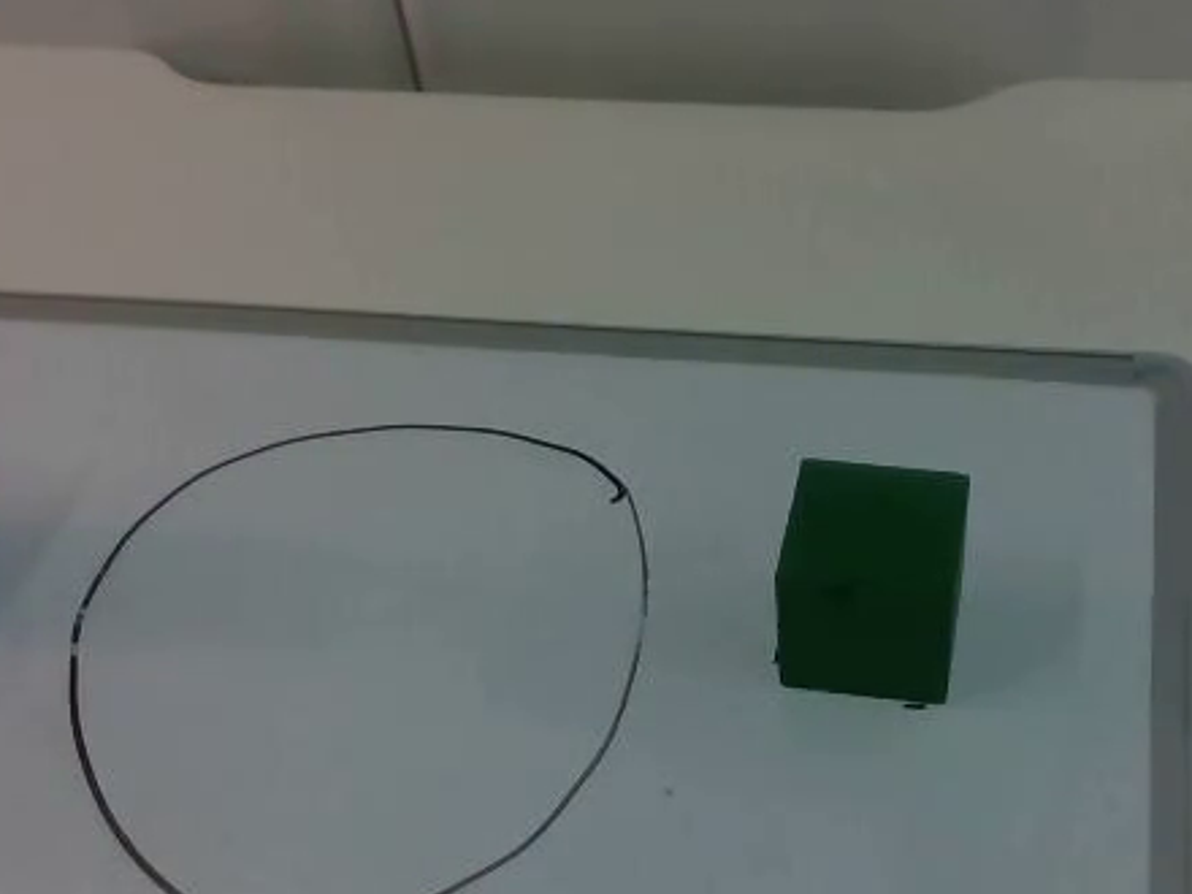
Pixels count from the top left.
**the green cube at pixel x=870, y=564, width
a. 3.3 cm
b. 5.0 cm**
b. 5.0 cm

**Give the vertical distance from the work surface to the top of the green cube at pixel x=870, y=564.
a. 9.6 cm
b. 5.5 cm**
b. 5.5 cm

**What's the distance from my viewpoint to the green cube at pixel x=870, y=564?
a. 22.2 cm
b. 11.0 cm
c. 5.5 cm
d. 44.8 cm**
d. 44.8 cm

